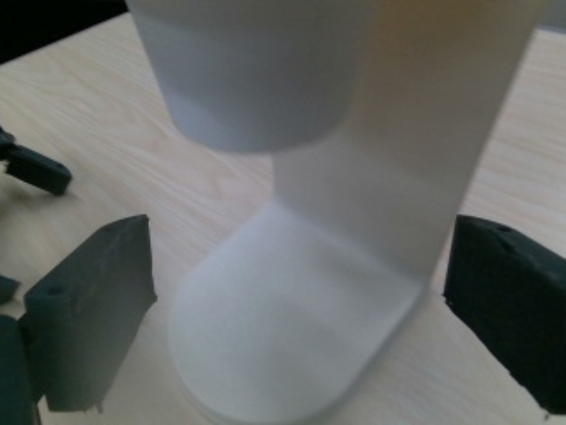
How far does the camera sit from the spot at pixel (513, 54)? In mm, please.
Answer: 118
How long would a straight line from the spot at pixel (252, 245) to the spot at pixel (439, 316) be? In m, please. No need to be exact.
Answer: 0.10
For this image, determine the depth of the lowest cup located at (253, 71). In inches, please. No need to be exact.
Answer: 3
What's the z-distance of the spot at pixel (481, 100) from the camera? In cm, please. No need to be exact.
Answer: 13
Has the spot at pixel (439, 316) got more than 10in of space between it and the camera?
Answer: No
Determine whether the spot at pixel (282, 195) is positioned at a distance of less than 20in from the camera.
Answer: Yes
